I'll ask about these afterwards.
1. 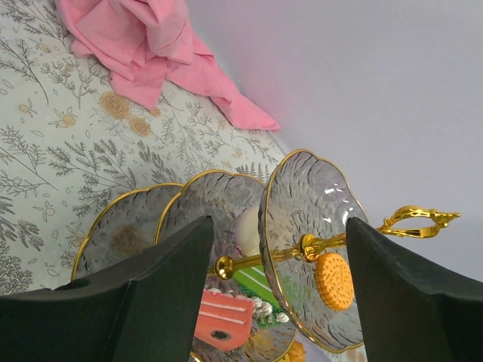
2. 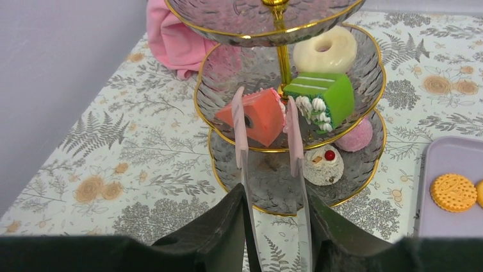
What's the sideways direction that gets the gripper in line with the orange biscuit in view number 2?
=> right
